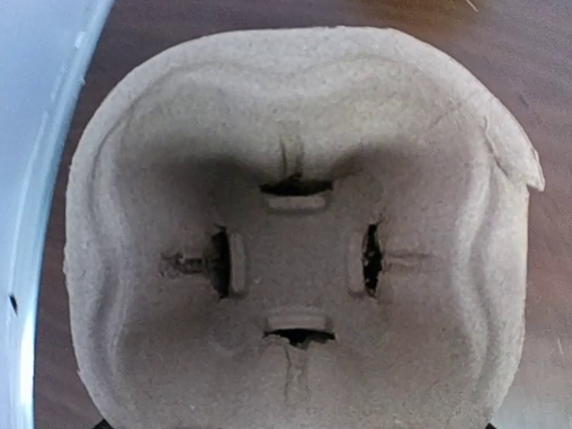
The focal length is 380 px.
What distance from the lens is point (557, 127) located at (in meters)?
0.168

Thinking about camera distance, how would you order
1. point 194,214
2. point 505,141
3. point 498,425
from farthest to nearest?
point 498,425
point 194,214
point 505,141

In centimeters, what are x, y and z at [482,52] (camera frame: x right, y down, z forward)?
(10.8, -9.1, 17.9)

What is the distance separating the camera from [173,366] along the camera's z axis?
0.264ft

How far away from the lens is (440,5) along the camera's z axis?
18.5 centimetres

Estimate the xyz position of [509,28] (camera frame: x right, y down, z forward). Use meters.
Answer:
(0.130, -0.111, 0.178)

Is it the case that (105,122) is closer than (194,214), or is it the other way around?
(105,122)

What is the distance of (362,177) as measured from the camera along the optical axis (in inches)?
3.89

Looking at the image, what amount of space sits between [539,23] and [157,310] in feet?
0.820

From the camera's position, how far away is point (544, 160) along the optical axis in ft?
0.550

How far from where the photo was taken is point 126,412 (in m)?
0.070

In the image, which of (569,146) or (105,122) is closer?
(105,122)

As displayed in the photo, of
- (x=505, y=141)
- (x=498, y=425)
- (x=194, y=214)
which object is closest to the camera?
(x=505, y=141)

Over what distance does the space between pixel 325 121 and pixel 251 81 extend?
0.061 feet

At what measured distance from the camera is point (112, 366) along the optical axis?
72 millimetres

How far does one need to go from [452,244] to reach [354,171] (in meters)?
0.036

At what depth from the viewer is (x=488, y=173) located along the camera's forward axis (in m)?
0.069

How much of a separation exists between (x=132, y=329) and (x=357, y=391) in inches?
2.01

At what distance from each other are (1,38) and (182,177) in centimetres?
24.1

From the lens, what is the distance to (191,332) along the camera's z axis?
91 mm

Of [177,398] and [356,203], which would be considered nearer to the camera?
[177,398]

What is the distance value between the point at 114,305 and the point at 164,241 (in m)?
0.020

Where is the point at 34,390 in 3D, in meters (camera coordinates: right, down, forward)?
(-0.167, 0.113, 0.193)
